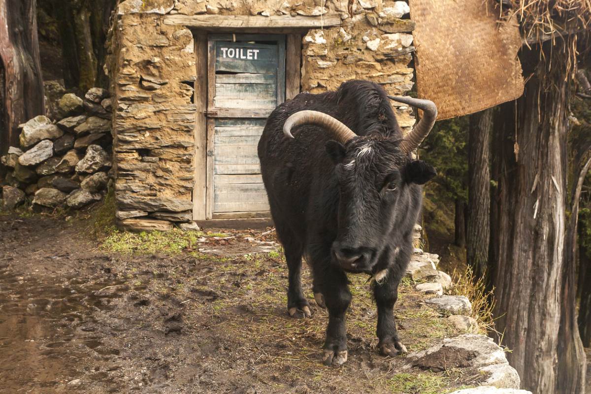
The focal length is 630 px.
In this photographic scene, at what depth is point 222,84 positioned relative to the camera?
8188mm

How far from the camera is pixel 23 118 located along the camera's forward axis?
10.3 meters

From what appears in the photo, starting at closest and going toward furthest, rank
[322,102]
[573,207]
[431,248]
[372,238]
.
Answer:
[372,238] → [322,102] → [573,207] → [431,248]

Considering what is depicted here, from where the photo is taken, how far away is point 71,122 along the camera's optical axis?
9.17 metres

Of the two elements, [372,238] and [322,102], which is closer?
[372,238]

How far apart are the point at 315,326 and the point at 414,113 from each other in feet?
12.9

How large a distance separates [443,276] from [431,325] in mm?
1627

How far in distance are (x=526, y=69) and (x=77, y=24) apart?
30.3 feet

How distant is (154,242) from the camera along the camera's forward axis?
24.5 feet

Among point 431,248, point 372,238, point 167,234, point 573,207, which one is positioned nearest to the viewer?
point 372,238

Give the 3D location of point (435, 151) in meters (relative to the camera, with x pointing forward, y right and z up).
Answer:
(11.09, 2.45, 0.79)

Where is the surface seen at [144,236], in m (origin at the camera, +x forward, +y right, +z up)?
(7.59, -1.82, -0.47)

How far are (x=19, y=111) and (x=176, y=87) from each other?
4.01 meters

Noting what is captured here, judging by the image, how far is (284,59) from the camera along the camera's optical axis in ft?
27.1

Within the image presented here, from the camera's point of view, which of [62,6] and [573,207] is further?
[62,6]

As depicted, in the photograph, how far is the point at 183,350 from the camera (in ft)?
14.7

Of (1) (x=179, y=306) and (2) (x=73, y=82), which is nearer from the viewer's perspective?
(1) (x=179, y=306)

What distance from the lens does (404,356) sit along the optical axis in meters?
4.41

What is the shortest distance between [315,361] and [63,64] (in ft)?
38.9

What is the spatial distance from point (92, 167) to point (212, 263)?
309 cm

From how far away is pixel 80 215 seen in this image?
870 cm

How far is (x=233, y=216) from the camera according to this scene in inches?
331

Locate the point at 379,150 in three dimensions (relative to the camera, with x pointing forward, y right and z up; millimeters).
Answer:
(3887, 520, 283)
